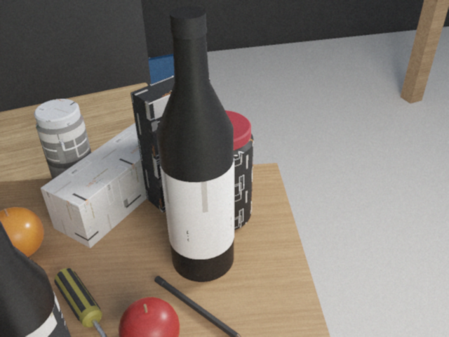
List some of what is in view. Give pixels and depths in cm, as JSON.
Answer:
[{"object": "box", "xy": [97, 189], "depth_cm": 55.8}, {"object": "bottle", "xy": [196, 158], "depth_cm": 42.4}]

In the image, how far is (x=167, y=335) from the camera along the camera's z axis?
17.08 inches

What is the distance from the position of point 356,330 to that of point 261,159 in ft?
2.937

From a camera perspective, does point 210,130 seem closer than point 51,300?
No

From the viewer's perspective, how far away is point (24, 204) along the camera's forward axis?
25.40 inches

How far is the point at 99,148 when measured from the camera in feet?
2.059

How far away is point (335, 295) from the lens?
1.476 m

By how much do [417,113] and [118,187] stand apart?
2.114m

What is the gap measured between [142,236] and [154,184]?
70 millimetres

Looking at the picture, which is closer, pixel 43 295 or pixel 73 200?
pixel 43 295

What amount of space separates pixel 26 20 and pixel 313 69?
86.69 inches

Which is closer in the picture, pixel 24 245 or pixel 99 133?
pixel 24 245

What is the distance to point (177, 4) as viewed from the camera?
2768mm

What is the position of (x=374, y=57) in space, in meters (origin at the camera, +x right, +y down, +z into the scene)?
(0.942, -0.695, 2.885)

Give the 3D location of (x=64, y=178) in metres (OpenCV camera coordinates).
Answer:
(-0.201, 0.013, 0.576)

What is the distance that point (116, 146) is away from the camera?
631 millimetres

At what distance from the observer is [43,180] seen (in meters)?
0.688

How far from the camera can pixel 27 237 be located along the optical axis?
53.7 centimetres
